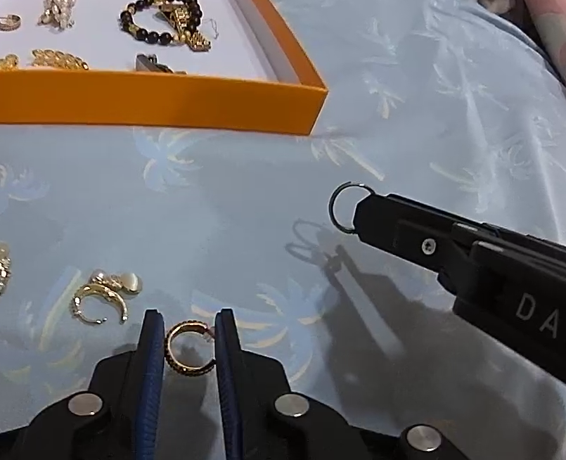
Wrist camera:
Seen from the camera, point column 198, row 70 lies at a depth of 9.9 inches.
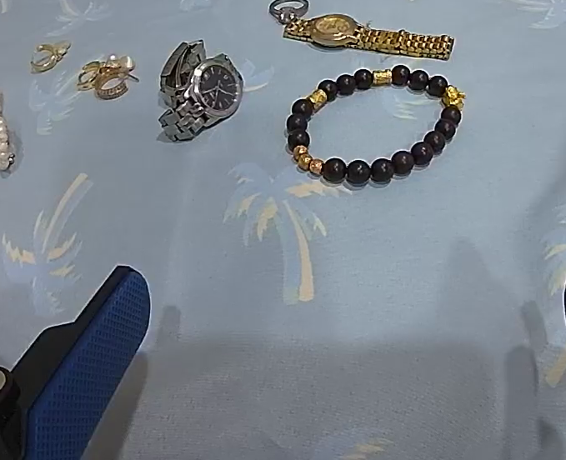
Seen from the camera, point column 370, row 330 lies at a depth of 5.8 inches.
